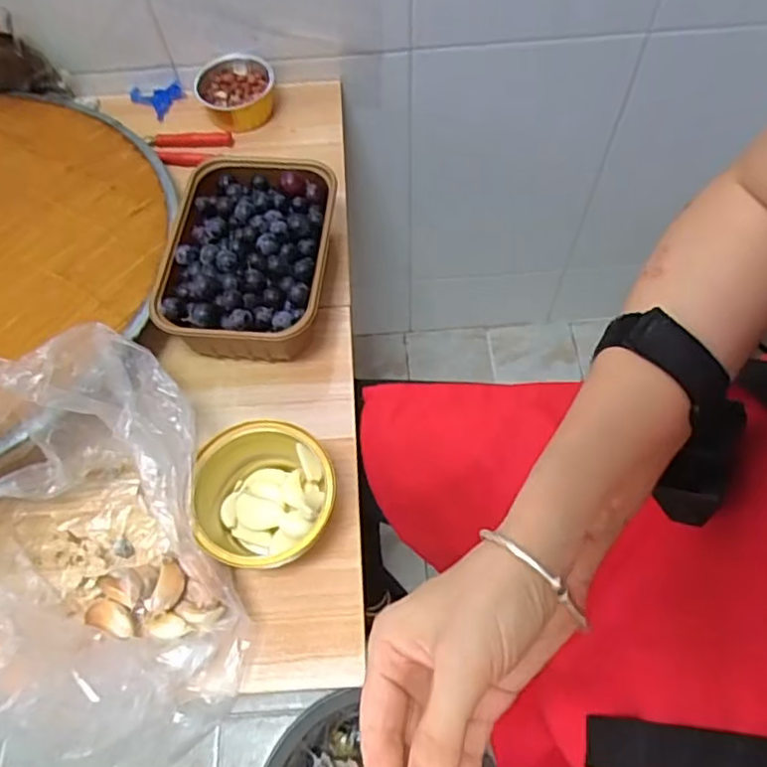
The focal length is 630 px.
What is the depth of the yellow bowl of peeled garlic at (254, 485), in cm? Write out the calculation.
Edge pixels: (263, 419), (263, 569)
Real size ~ 10.4 cm
Size in pixels = 569 - 419 = 150 px
Depth = focal length * real size / size in pixels = 630 * 10.4 / 150 = 43.7 cm
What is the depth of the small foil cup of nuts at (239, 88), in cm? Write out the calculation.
Edge pixels: (194, 93), (275, 93)
Real size ~ 8.1 cm
Size in pixels = 275 - 194 = 81 px
Depth = focal length * real size / size in pixels = 630 * 8.1 / 81 = 63.0 cm
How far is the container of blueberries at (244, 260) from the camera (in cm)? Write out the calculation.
Edge pixels: (243, 158), (243, 360)
Real size ~ 16.7 cm
Size in pixels = 360 - 158 = 202 px
Depth = focal length * real size / size in pixels = 630 * 16.7 / 202 = 52.1 cm
